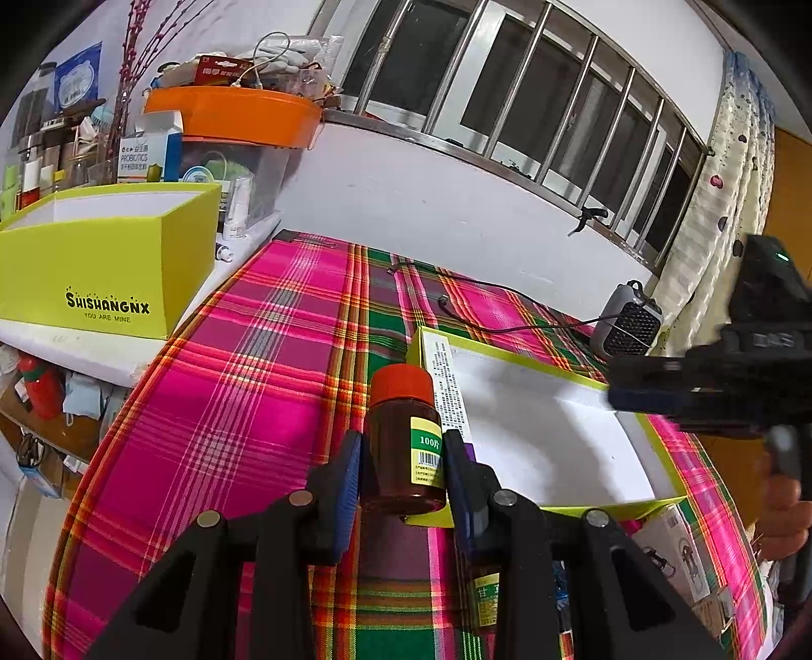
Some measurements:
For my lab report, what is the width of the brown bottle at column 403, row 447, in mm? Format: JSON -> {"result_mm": 28}
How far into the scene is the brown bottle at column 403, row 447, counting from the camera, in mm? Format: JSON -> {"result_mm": 101}
